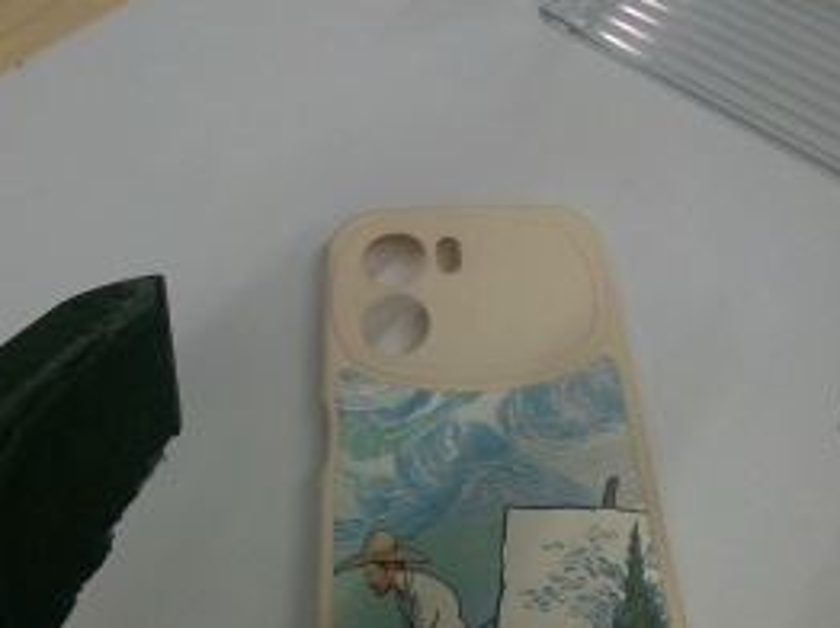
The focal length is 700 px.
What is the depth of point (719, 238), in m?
0.23
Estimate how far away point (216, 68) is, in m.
0.26
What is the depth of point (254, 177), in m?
0.23
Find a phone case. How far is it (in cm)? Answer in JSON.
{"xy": [492, 536], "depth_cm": 16.3}
